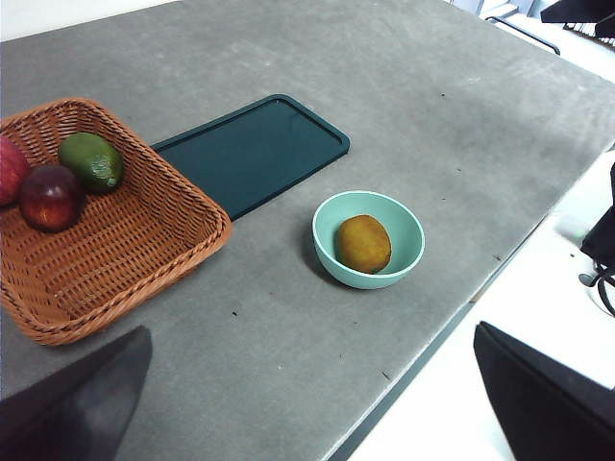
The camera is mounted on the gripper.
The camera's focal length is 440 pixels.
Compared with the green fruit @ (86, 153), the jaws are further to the right in the image.
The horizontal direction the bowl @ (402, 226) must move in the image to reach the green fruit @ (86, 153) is left.
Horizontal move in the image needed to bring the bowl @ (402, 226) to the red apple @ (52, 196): left.
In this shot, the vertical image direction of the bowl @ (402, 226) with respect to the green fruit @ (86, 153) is down.
